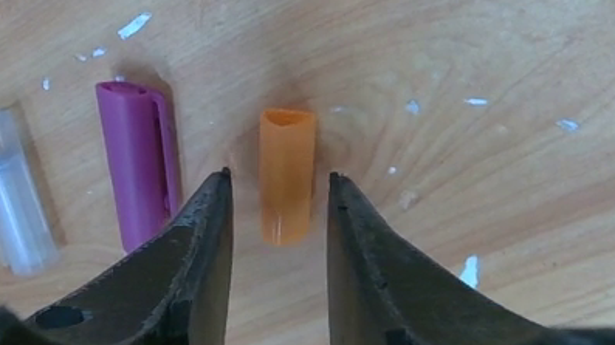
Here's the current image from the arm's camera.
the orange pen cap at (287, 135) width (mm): 12
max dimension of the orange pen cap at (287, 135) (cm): 3
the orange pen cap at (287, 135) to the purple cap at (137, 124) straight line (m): 0.03
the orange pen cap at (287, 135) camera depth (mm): 147
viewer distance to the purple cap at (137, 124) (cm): 15
